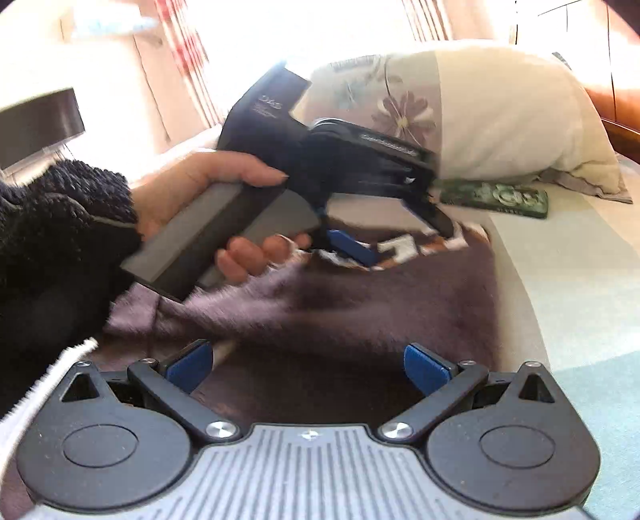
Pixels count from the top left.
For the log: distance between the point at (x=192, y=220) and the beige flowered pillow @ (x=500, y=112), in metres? About 0.425 m
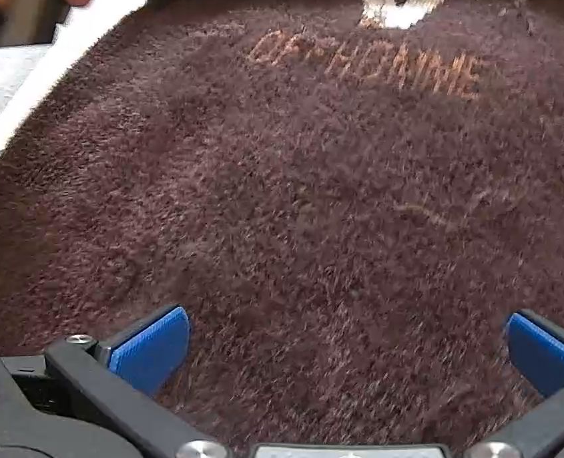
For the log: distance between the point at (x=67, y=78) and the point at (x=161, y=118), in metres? About 0.107 m
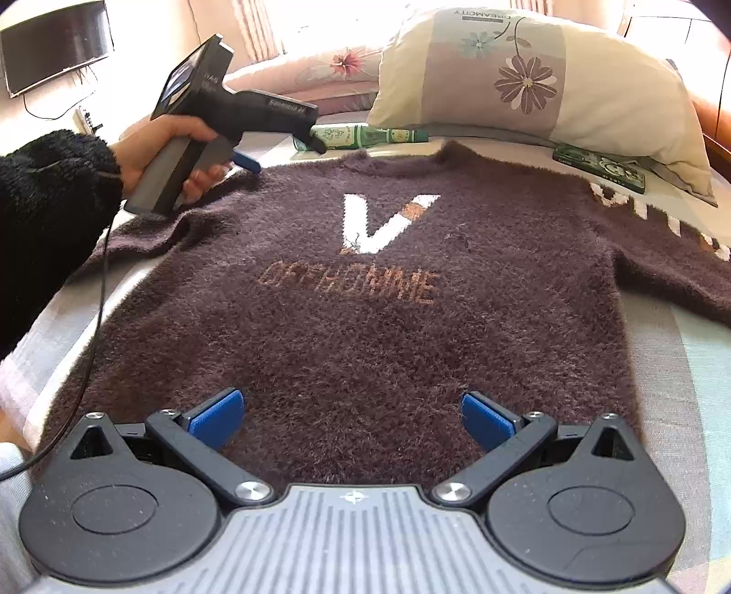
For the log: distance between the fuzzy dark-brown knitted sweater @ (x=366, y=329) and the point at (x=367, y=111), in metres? About 0.751 m
